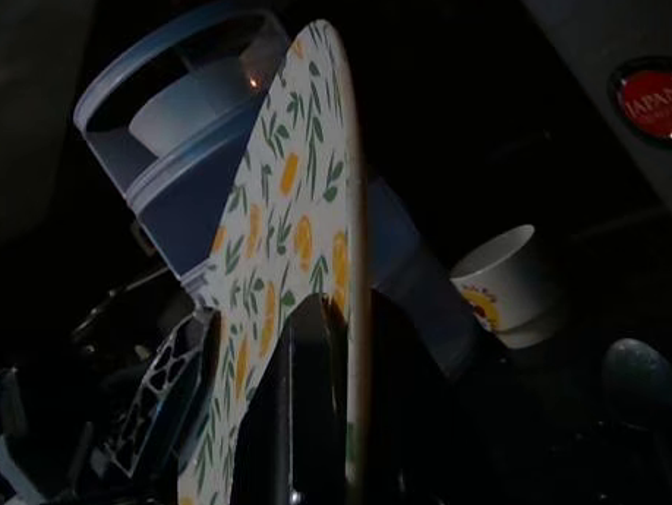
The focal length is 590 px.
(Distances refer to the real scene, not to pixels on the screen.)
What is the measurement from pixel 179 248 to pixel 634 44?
416 mm

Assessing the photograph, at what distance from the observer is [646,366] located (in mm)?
395

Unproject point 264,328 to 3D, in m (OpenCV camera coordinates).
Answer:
(-0.022, 0.022, 0.176)

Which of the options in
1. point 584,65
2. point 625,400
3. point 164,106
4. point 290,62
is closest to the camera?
point 290,62

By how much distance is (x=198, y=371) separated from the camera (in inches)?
8.39

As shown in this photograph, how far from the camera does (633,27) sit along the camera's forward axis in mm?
272

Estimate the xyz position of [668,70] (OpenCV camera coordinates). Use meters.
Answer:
(0.149, -0.082, 0.271)

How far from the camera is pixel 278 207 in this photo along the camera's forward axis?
17.7 centimetres

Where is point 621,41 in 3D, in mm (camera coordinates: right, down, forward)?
(133, -99, 279)

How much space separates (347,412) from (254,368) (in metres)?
0.11

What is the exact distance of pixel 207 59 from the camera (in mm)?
545

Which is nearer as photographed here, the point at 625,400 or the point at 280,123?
the point at 280,123

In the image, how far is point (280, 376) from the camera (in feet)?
0.26

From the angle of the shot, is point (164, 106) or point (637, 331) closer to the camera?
point (637, 331)

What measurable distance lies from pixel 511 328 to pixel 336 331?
476mm

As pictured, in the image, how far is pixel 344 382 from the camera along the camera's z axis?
0.08 meters

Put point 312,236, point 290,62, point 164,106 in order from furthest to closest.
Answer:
point 164,106 > point 290,62 > point 312,236

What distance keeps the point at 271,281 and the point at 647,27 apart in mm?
215

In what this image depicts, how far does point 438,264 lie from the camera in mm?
587

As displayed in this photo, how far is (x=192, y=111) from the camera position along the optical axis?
0.54 metres

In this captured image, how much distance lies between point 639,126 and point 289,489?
0.29m

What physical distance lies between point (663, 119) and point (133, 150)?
18.98 inches

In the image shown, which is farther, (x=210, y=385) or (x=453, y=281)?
(x=453, y=281)
